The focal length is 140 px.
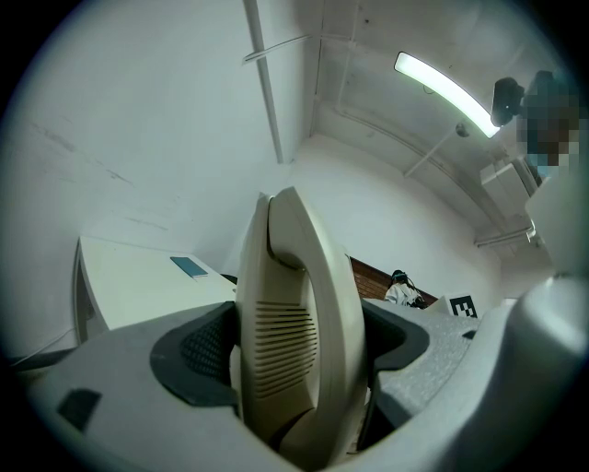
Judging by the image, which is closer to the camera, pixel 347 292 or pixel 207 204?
pixel 347 292

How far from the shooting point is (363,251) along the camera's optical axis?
1691 mm

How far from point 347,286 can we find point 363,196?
2057mm

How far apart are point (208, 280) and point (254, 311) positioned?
875 mm

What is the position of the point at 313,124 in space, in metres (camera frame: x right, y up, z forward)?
(0.281, 1.764, 1.873)

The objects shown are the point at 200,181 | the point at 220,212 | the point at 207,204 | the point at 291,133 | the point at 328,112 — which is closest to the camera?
the point at 200,181

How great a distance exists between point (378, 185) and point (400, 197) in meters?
0.419

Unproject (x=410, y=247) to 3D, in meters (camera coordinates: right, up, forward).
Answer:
(1.691, -0.180, 1.701)

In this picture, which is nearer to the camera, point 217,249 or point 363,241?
point 217,249

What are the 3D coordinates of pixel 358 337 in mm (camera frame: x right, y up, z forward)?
(33, -54, 60)

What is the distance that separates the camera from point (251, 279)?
9.2 centimetres

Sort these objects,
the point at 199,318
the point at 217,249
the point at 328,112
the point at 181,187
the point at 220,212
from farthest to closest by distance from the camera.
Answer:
the point at 328,112, the point at 217,249, the point at 220,212, the point at 181,187, the point at 199,318

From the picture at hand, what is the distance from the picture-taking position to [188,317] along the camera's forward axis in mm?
62

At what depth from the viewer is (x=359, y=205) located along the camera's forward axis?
5.891 feet

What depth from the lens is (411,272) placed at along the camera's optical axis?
1.637m

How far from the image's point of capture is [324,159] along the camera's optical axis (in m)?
1.924

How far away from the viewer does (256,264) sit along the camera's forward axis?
0.310ft

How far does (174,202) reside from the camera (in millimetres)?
664

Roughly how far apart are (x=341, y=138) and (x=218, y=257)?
8.164ft

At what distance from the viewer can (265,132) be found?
114.7 cm

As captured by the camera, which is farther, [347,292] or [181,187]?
[181,187]

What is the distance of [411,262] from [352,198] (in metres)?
1.280

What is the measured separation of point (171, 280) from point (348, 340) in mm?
783
